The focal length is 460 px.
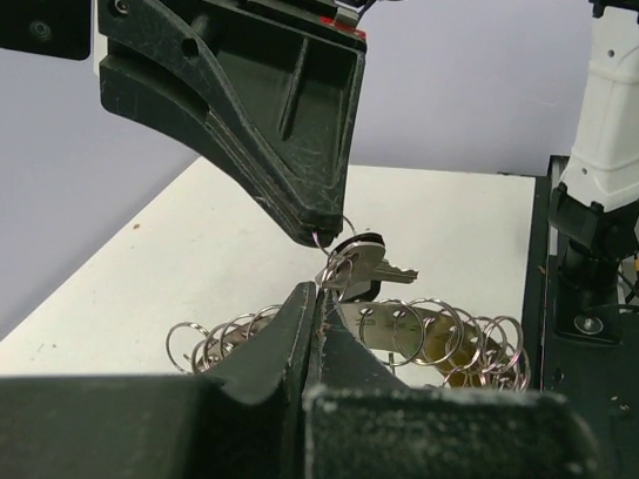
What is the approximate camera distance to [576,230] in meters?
0.504

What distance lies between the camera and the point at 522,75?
2.419 ft

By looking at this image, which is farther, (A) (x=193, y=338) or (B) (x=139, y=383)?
(A) (x=193, y=338)

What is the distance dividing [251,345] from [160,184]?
3.083 ft

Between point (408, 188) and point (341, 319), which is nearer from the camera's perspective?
point (341, 319)

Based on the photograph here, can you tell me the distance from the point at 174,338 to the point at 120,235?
12.12 inches

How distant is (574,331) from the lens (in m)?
0.526

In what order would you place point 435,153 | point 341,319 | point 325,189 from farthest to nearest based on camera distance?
point 435,153 > point 325,189 > point 341,319

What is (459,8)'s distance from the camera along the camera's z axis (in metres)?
0.711

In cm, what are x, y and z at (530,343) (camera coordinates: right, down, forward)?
(24.7, 12.2, 53.1)

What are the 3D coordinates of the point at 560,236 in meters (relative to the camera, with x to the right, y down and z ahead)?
(0.346, -0.004, 0.650)

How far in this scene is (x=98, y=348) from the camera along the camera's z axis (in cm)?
63.4

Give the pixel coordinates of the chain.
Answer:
[428, 335]

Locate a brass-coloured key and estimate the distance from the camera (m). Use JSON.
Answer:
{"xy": [363, 264], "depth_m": 0.113}

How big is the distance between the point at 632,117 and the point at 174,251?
658 millimetres

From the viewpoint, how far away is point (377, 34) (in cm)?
78.4

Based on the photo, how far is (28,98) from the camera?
0.693 metres

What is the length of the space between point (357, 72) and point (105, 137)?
30.54 inches

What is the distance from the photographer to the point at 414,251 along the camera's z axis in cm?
68.4
